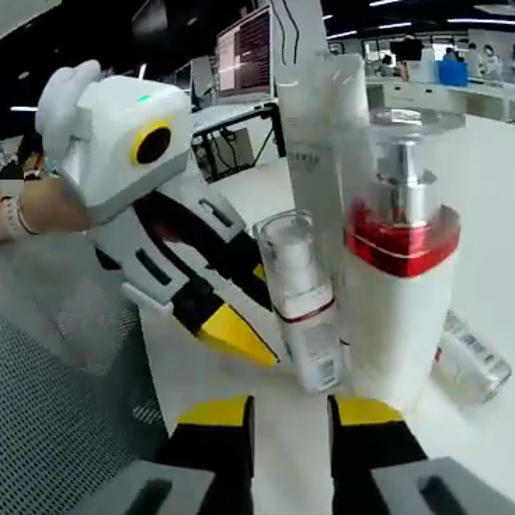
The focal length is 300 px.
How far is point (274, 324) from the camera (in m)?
0.245
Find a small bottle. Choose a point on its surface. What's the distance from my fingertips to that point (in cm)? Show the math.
Where the fingertips would meet: at (319, 383), depth ≈ 12.8 cm
Small bottle: at (302, 295), depth ≈ 13.2 cm
Forward = object depth - fingertip depth = 13.2 - 12.8 = 0.4 cm
Right of the fingertips ≈ -0.8 cm
Down from the fingertips ≈ -4.1 cm
Distance = √(forward² + right² + down²) = √(0.4² + (-0.8)² + (-4.1)²) = 4.2 cm
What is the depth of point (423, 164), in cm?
8.5
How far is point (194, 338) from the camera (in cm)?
24.5
